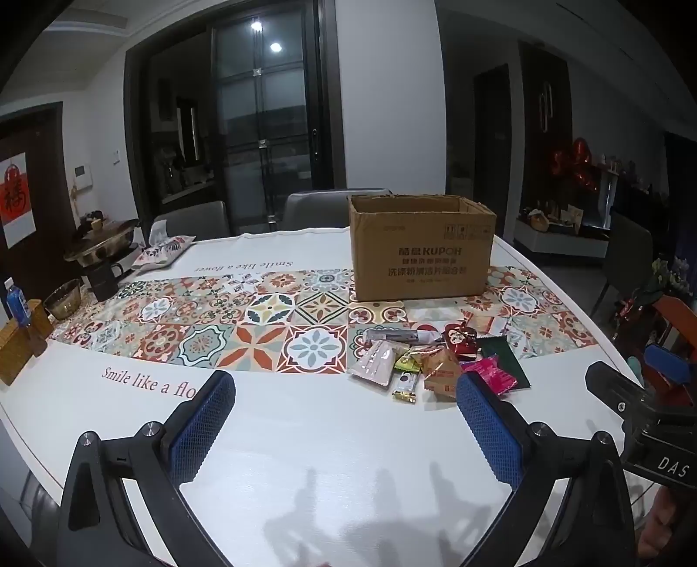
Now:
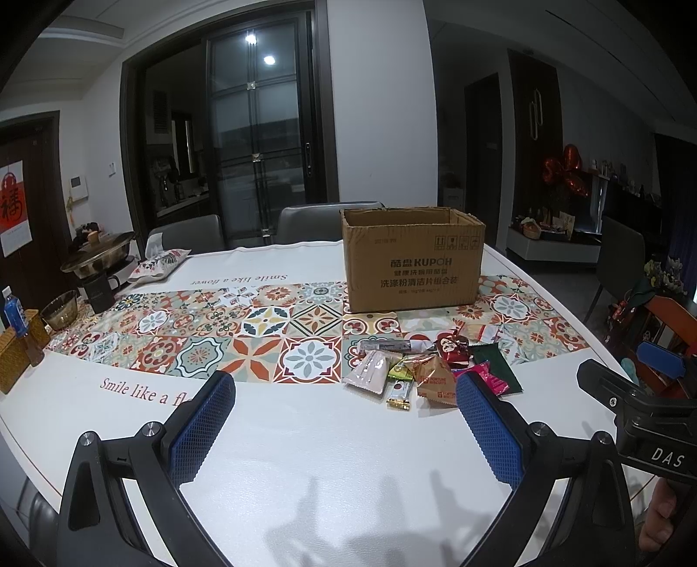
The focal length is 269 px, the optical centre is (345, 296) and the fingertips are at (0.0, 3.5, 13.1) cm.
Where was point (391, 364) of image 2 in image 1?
[398, 355]
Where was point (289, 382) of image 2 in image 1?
[293, 372]
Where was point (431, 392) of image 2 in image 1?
[438, 385]
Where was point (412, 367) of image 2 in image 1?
[419, 359]
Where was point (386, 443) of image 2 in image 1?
[390, 437]
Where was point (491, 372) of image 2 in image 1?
[500, 366]
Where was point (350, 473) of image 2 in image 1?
[350, 467]
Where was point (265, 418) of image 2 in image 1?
[268, 408]
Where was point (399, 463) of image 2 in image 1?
[401, 457]
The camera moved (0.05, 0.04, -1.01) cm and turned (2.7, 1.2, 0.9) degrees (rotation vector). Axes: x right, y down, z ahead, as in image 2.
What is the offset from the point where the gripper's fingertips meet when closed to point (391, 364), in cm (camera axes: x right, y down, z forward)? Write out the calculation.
In image 1: (398, 355)
Lens distortion: small
Without the rotation = (398, 355) rotated by (-2.7, -1.2, -0.9) degrees = (394, 367)
Disparity in x = 394 - 391 = 3 px, too small to triangulate
Depth: about 32.7 cm
Right of the camera: about 5.9 cm
Down from the camera: about 8.6 cm
Offset = (right, down, depth) - fingertips = (5.9, 8.6, 32.7) - (0.0, 3.5, 13.1) = (5.9, 5.1, 19.6) cm
Between the fingers? no
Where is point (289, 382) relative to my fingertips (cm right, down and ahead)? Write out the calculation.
In image 1: (293, 372)
Lens distortion: small
Without the rotation = (293, 372) rotated by (-2.7, -1.2, -0.9) degrees = (288, 387)
Disparity in y = 387 - 382 = 5 px, too small to triangulate
Depth: about 32.7 cm
Right of the camera: about -7.2 cm
Down from the camera: about 11.0 cm
Offset = (right, down, depth) - fingertips = (-7.2, 11.0, 32.7) - (0.0, 3.5, 13.1) = (-7.2, 7.5, 19.6) cm
Between the fingers? no
